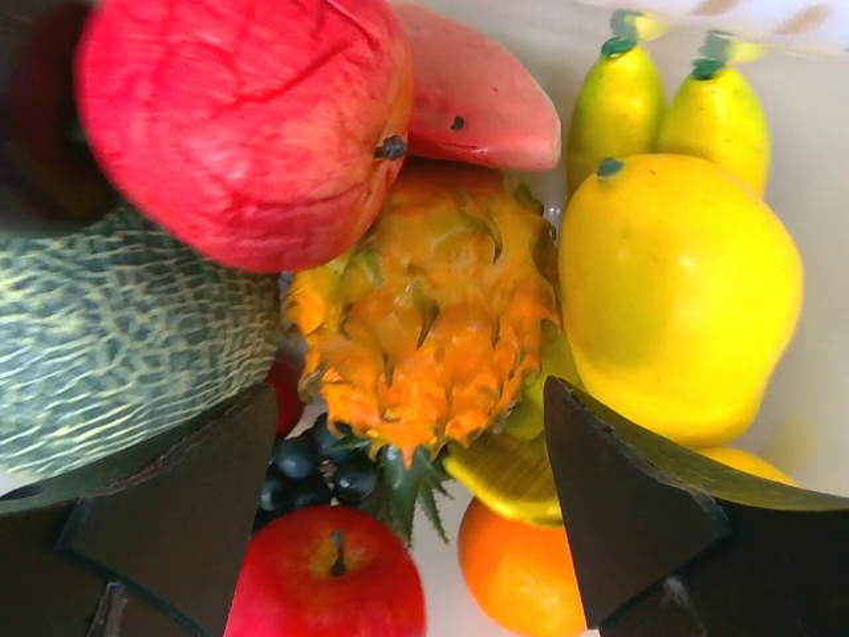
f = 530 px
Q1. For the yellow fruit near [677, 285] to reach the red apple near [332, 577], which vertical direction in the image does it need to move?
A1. down

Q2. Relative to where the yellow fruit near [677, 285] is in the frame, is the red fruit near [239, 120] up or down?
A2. up

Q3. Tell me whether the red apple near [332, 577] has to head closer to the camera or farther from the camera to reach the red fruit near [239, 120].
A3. closer

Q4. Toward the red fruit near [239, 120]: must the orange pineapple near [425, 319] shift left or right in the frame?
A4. left

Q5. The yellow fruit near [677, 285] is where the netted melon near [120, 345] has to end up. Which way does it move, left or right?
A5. right

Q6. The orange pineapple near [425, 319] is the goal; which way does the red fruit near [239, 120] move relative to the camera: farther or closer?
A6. farther

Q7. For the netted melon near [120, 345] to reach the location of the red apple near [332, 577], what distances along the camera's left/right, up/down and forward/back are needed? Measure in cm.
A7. right 5, then down 8, then forward 4

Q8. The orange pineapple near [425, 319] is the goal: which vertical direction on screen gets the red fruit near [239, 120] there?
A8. down

